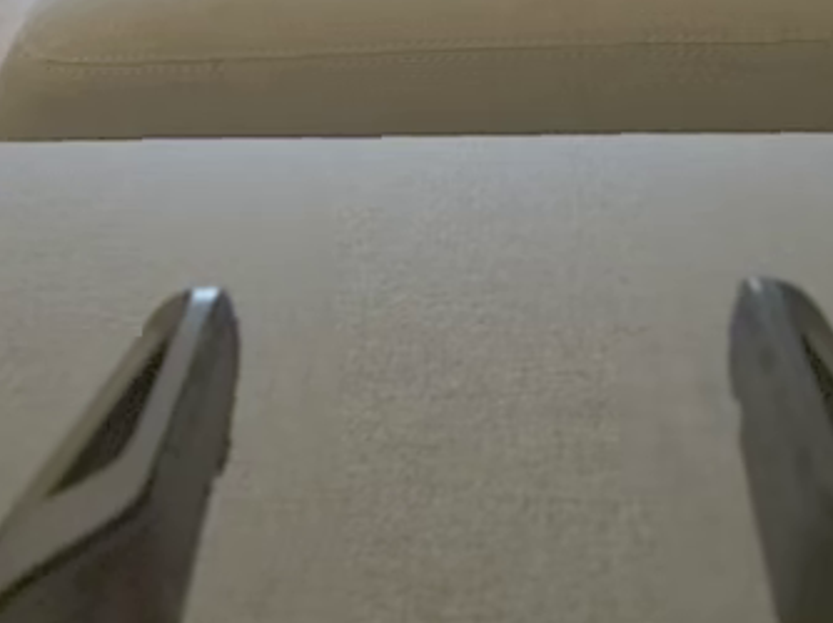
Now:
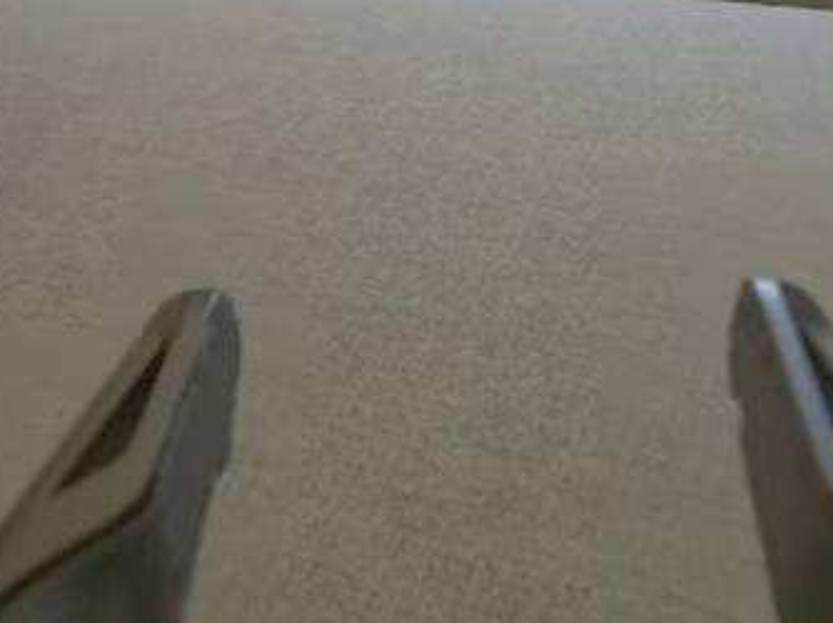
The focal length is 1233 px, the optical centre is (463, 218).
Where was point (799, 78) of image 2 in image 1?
[201, 196]
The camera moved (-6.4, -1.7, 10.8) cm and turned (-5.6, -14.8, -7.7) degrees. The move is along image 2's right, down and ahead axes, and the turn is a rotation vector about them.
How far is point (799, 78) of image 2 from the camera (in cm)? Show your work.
In image 1: (201, 196)
Lens distortion: small
With the camera's turn undone = (201, 196) rotated by (5.6, 14.8, 7.7) degrees = (535, 63)
Parallax in x = 535 - 799 = -264 px
Pixels from centre = 535 - 463 = 72 px
Depth = (focal length * move right - pixels from centre * move ahead) / parallax = (1233 * (-6.4) - 72 * 10.8) / (-264) = (-7891.2 - 777.6) / (-264) = -8668.8 / (-264) = 32.8 cm
